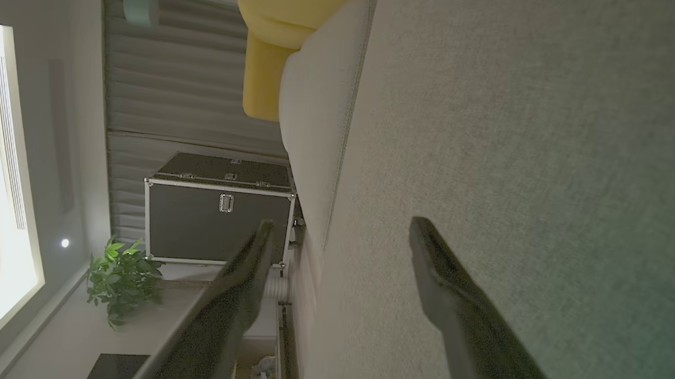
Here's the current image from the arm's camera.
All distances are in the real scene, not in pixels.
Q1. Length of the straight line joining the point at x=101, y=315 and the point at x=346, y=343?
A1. 376.6 centimetres.

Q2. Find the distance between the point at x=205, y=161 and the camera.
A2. 331.8 centimetres.

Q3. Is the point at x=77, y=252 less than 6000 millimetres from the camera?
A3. Yes.

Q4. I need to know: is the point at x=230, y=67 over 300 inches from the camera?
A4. No.

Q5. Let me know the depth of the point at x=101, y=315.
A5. 308.7 centimetres.

